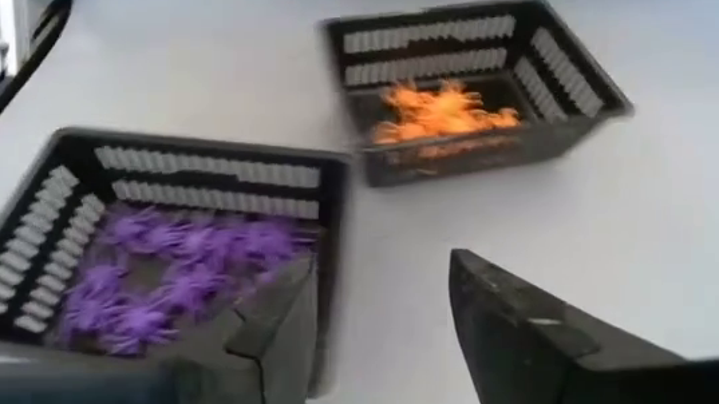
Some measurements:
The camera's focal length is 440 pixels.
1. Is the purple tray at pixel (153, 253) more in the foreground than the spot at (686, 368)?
Nope
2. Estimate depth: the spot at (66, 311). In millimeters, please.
Approximately 205 mm
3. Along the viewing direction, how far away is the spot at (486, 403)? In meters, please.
Approximately 0.087 m
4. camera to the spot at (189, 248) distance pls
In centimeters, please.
Approximately 22.5 cm
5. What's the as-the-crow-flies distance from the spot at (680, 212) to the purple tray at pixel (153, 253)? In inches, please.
Approximately 12.0 in
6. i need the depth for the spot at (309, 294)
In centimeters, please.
Approximately 9.1 cm
